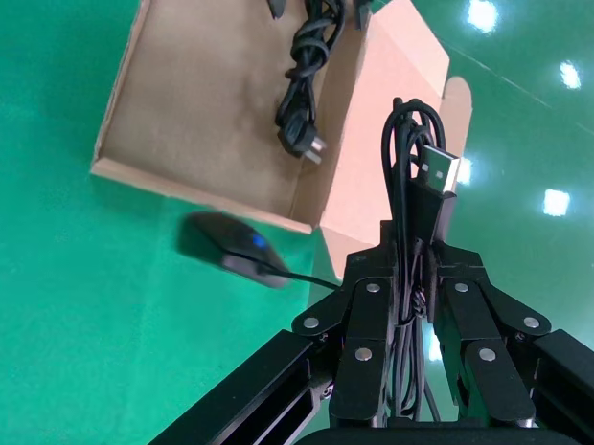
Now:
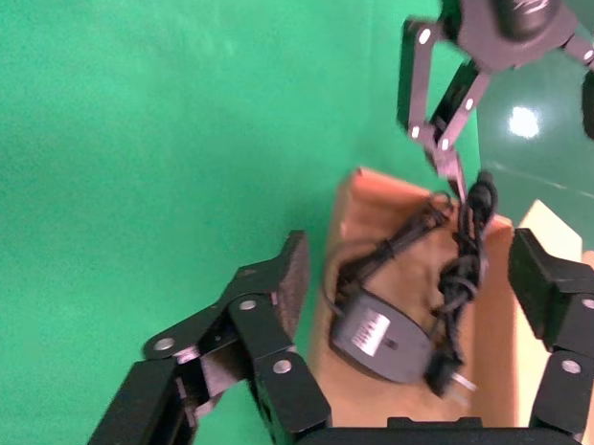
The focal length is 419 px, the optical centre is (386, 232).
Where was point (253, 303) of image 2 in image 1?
on the gripper
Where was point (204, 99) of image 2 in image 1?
out of view
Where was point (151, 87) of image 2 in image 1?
out of view
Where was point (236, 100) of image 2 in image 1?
out of view
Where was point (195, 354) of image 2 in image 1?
on the gripper
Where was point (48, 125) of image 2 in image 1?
out of view
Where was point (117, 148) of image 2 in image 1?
out of view
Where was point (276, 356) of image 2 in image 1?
on the gripper
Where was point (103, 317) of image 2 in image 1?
out of view
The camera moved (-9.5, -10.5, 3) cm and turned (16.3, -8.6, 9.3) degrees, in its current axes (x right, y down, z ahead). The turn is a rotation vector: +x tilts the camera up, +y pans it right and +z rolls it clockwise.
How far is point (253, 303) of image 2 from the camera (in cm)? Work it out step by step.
In image 1: it moves with the camera, so can't triangulate
Depth ≈ 11.3 cm
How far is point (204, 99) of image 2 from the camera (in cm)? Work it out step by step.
In image 1: out of view, so can't triangulate
Depth ≈ 37.8 cm
